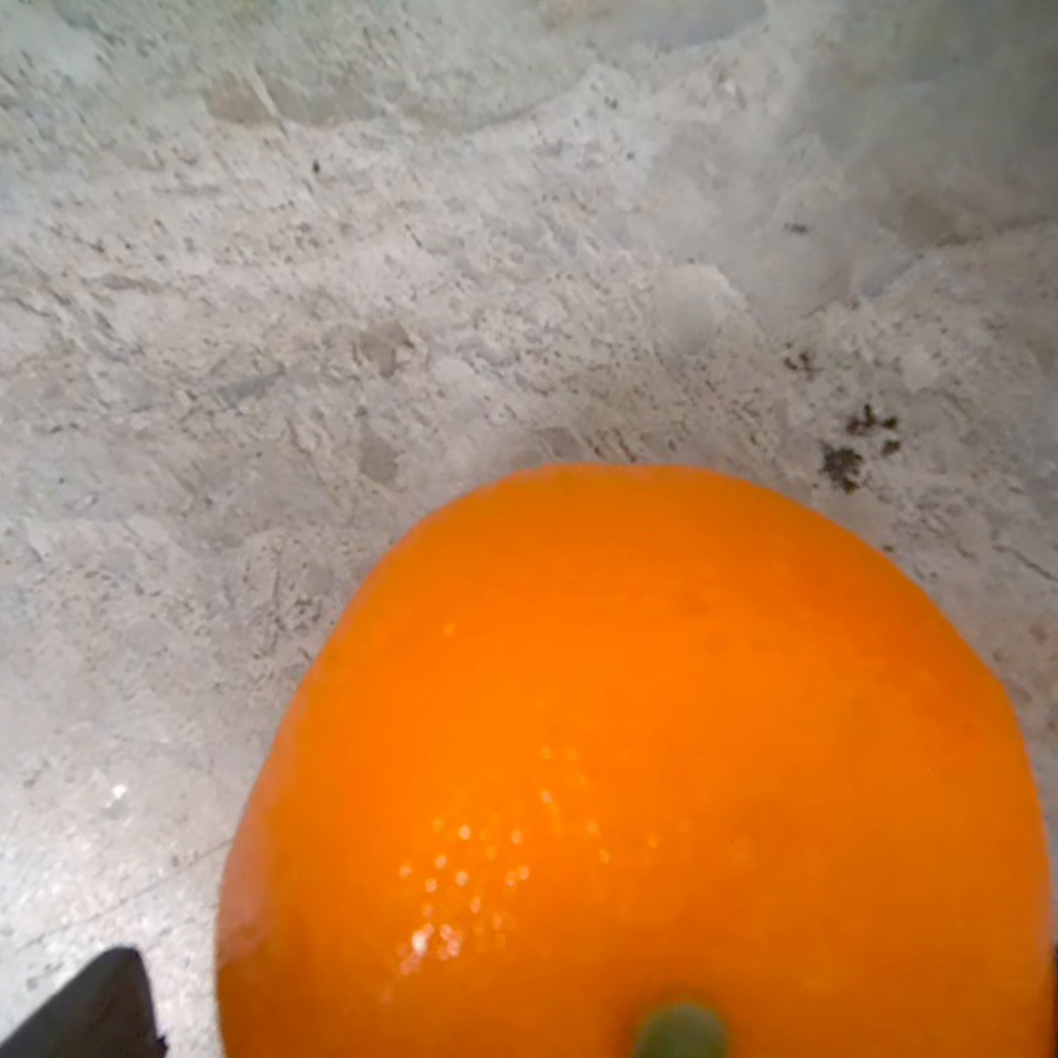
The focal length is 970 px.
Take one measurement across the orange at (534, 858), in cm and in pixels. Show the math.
True span ≈ 6.8 cm
Opposite edges: (230, 858), (1047, 858)
Apparent span = 1047 - 230 = 817 px
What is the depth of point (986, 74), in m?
0.132
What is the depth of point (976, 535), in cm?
12.9
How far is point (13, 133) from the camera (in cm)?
12.8
